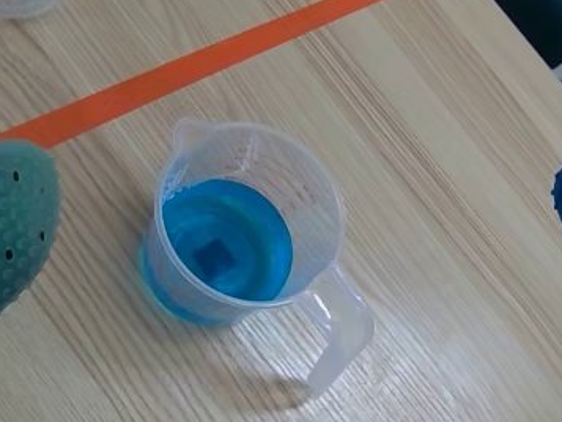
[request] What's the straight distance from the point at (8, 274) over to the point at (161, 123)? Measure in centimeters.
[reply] The point at (8, 274) and the point at (161, 123) are 29.8cm apart.
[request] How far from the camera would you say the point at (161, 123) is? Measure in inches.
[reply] The point at (161, 123) sits 15.5in from the camera.
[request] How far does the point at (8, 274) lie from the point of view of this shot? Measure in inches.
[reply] From the lens, the point at (8, 274) is about 4.1in away.
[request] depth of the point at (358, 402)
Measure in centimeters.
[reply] Along the camera's viewing axis, the point at (358, 402) is 37.6cm out.
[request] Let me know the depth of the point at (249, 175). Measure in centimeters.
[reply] From the lens, the point at (249, 175) is about 34.6cm away.
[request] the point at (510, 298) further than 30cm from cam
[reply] Yep.
